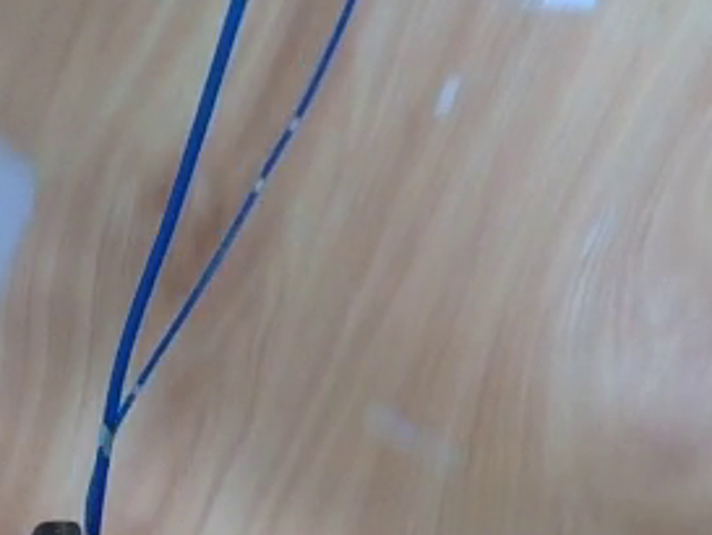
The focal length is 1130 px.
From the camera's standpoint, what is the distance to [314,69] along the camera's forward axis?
0.231m

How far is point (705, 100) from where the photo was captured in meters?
0.234

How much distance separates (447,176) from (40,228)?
8.4 centimetres

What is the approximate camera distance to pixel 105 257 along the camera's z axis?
9.41 inches

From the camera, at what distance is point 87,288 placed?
24.1cm

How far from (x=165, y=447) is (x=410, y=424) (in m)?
0.054

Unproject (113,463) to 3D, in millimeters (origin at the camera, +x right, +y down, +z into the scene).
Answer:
(-55, 44, 250)

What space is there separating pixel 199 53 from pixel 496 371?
8.9cm

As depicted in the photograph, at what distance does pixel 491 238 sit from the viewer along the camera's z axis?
0.239 m

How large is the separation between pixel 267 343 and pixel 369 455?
34mm

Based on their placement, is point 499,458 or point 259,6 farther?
point 499,458

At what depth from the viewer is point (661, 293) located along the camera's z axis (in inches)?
9.54

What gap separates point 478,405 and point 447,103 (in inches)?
2.48

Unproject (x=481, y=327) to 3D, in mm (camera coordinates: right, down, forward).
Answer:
(24, 13, 243)

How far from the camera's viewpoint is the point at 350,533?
0.834 feet

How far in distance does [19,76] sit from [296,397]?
0.090m

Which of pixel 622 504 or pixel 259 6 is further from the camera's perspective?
pixel 622 504

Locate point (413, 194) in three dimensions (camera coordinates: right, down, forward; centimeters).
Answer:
(1.0, -1.4, 23.7)

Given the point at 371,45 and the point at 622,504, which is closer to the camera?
the point at 371,45

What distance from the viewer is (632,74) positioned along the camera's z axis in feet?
0.763

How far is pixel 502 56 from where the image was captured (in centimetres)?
23.1
